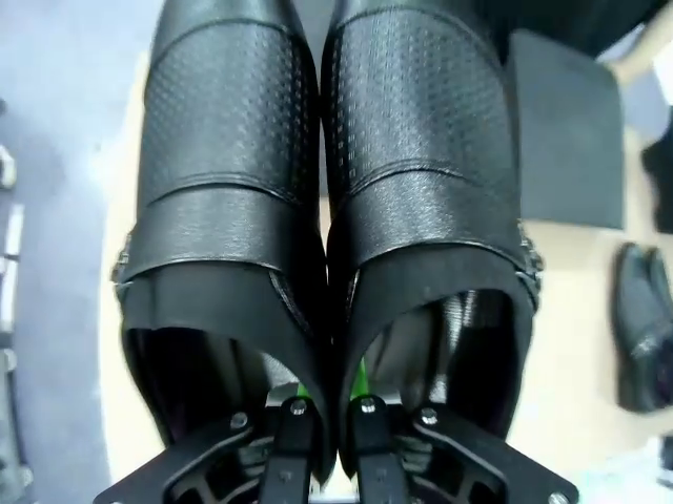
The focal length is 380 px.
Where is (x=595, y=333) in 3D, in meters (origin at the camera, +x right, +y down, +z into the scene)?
(0.391, 0.114, 0.474)

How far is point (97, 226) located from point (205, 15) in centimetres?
138.0

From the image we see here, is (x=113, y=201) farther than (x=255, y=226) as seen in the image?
Yes

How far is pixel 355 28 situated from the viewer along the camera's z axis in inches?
4.99

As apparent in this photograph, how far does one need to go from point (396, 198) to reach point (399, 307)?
0.032 meters

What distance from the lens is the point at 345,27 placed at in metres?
0.130

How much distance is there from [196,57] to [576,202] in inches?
18.58

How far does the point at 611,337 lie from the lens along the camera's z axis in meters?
0.477

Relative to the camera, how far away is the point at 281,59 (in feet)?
0.405

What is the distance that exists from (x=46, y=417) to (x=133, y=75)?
1.432m

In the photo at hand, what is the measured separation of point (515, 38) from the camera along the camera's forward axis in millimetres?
389

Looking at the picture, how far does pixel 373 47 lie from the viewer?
12.3 cm

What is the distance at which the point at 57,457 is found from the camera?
1058 millimetres

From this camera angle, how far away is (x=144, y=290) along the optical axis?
0.318 ft

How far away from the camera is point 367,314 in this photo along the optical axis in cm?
10.3

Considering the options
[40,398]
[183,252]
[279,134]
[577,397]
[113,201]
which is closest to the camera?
[183,252]

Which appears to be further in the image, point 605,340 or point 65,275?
point 65,275

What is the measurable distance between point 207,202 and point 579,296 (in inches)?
21.57

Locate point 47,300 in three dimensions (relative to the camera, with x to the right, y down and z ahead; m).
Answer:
(-1.090, 0.163, 1.146)

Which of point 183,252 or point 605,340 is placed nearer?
point 183,252

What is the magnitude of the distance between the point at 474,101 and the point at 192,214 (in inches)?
4.04

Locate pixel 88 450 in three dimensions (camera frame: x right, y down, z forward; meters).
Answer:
(-0.936, 0.733, 1.095)

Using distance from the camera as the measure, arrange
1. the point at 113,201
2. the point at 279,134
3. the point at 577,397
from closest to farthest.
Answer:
1. the point at 279,134
2. the point at 113,201
3. the point at 577,397
